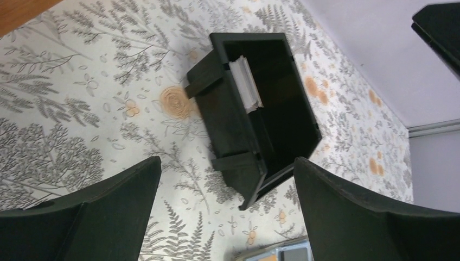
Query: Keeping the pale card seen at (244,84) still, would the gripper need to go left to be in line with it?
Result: No
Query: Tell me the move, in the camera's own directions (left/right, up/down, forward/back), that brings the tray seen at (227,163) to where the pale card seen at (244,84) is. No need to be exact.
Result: Right by 2 cm, then up by 8 cm, then back by 1 cm
